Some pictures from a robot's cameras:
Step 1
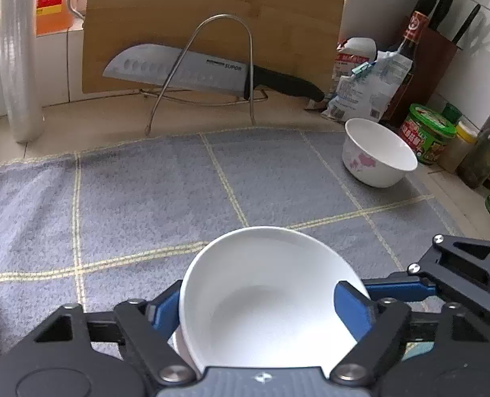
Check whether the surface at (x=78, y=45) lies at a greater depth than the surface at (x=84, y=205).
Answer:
Yes.
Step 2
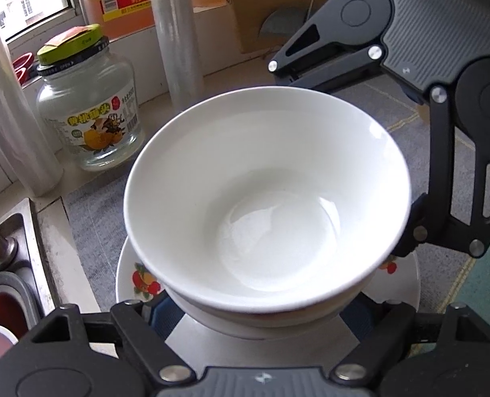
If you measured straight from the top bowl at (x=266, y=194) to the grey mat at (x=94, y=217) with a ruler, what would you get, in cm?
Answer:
18.6 cm.
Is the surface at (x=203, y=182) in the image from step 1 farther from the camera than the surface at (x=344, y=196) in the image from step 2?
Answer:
Yes.
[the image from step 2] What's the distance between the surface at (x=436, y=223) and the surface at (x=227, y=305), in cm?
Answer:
9.3 cm.
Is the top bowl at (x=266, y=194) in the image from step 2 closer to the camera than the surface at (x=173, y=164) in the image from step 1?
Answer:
Yes.
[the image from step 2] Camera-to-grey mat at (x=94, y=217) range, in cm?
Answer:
25.8 cm.
